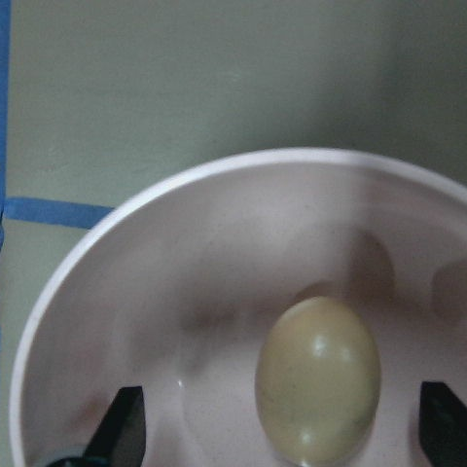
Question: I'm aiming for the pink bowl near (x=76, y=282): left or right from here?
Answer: left

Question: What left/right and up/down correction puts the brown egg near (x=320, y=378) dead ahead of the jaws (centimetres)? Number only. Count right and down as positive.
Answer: (1.2, -1.3)

